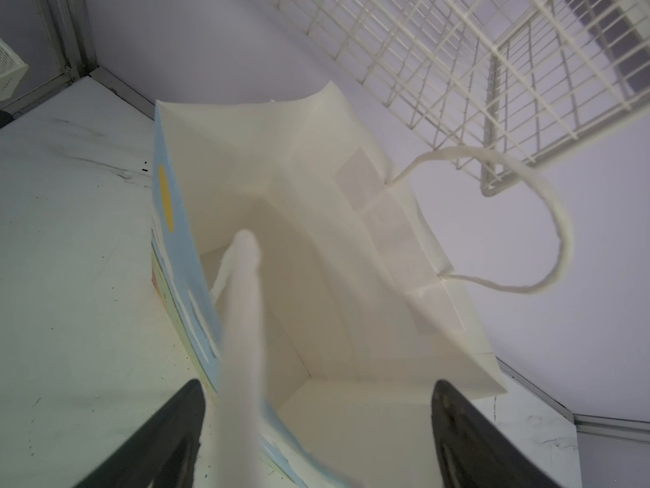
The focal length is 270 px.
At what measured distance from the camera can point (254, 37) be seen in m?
0.282

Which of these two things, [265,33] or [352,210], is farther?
[265,33]

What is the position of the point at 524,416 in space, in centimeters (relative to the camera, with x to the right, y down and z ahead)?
(40.4, 32.6, 56.1)

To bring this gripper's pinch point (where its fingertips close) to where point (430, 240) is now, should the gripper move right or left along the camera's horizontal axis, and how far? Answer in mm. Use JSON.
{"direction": "right", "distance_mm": 71}

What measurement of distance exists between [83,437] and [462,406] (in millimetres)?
344

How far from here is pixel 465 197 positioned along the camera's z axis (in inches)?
13.05

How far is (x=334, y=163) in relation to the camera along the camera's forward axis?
0.668 feet

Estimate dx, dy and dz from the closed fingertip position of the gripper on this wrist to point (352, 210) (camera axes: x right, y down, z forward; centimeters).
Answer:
(2.2, -7.4, 11.8)

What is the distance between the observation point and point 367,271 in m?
0.228

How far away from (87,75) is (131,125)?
0.105 metres

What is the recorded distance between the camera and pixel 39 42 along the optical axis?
0.321 meters

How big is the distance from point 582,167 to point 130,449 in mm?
367

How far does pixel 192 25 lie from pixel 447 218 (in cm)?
37.1

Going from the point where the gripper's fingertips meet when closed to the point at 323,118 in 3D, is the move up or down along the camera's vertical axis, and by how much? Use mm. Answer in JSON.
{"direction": "up", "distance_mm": 130}

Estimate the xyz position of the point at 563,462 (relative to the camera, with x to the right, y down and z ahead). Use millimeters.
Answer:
(492, 421, 573)

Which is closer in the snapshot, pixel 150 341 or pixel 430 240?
pixel 430 240

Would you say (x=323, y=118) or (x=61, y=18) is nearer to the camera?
(x=323, y=118)

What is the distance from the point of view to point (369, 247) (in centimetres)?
21.7

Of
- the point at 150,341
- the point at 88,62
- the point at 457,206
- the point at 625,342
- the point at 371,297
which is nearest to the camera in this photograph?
the point at 371,297

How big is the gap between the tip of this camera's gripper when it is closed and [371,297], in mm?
145

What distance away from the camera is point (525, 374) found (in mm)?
606

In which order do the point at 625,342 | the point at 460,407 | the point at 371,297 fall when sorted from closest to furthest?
1. the point at 460,407
2. the point at 371,297
3. the point at 625,342

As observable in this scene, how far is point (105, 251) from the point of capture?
310 mm

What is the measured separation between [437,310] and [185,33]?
1.229ft

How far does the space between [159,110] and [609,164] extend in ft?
1.165

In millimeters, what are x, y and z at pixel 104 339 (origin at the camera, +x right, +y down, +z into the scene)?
(-231, 94, 285)

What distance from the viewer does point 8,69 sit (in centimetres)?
16.0
